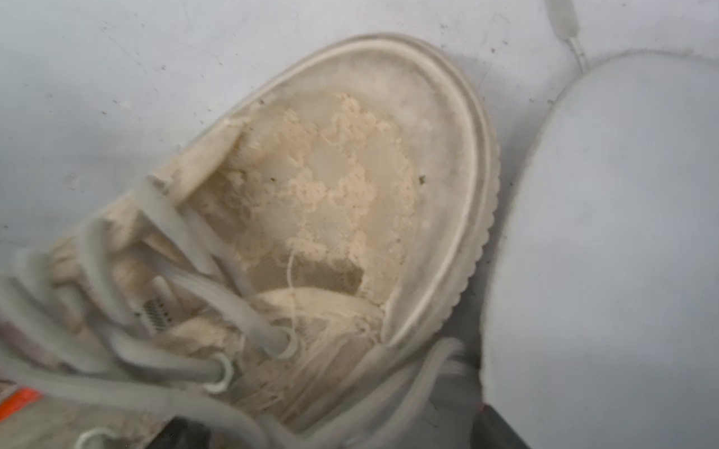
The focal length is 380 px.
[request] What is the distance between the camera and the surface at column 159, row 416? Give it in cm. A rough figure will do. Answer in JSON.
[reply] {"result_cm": 8}
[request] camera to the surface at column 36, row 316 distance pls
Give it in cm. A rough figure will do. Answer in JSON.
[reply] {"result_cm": 8}
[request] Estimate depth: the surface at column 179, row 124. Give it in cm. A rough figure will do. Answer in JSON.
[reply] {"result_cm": 18}
